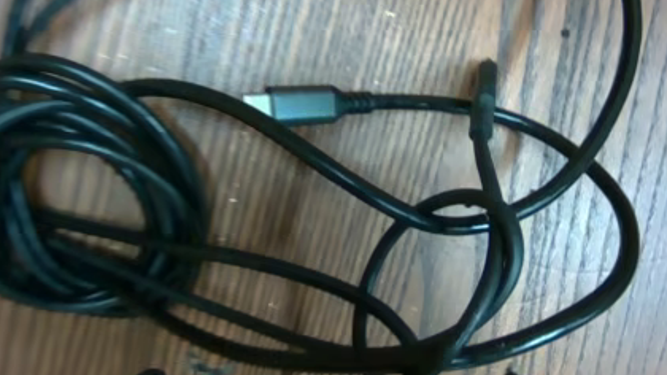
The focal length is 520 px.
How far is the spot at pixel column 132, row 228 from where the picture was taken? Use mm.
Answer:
170
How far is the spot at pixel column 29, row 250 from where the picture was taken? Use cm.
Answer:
15.3
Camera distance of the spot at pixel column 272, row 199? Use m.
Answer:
0.173
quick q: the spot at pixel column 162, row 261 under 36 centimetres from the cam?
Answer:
Yes
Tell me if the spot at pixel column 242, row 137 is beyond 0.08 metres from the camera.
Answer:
Yes
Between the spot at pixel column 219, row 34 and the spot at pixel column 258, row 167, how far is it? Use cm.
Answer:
4.3
